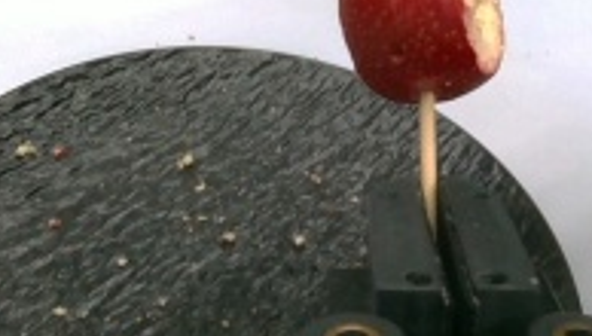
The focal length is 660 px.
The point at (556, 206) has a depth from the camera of 27.0 centimetres.
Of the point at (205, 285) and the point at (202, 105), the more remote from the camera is the point at (202, 105).
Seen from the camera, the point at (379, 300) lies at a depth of 7.7 centimetres.
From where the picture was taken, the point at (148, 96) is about 25.3 centimetres away.
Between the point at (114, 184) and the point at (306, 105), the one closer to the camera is the point at (114, 184).
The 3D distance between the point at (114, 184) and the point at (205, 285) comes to 4.9 centimetres.
